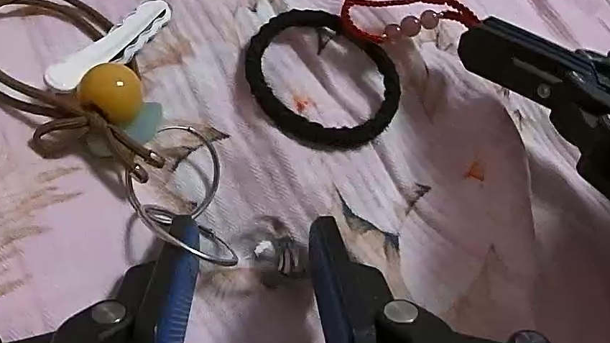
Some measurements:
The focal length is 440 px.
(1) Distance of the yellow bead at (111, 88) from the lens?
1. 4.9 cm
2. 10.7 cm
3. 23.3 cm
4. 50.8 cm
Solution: 2.
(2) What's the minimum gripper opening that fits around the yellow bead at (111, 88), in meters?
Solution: 0.017 m
